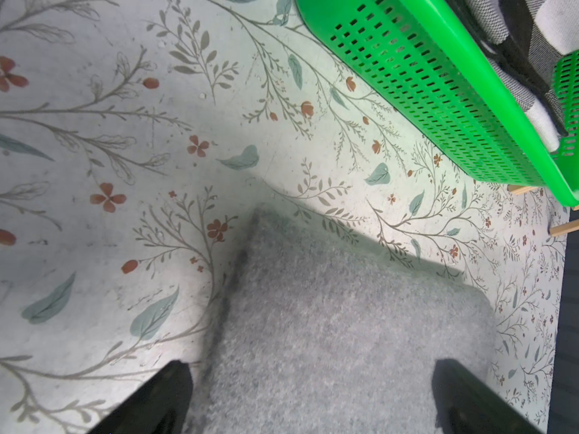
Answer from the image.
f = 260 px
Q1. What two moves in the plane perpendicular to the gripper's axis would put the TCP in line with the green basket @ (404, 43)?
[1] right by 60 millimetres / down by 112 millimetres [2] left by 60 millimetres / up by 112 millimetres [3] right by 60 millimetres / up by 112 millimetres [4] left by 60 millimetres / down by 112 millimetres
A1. 3

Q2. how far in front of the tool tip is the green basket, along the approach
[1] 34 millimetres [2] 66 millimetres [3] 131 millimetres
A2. 3

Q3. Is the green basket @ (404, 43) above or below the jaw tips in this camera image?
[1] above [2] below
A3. 1

